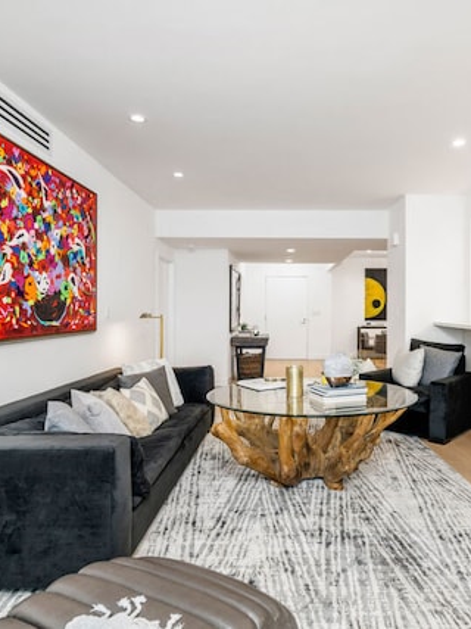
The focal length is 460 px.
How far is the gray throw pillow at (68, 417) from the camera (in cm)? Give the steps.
Endpoints: (43, 428), (93, 431)
Actual span ≈ 23.5 cm
Span in the image = √((93 − 43)² + (431 − 428)²) = 50 px
Distance from the camera = focal length × actual span ÷ span in the image = 460 × 23.5 ÷ 50 = 216.2 cm
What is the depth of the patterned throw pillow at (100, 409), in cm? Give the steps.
Endpoints: (73, 389), (118, 434)
Actual span ≈ 34.0 cm
Span in the image = √((118 − 73)² + (434 − 389)²) = 64 px
Distance from the camera = focal length × actual span ÷ span in the image = 460 × 34.0 ÷ 64 = 244.4 cm
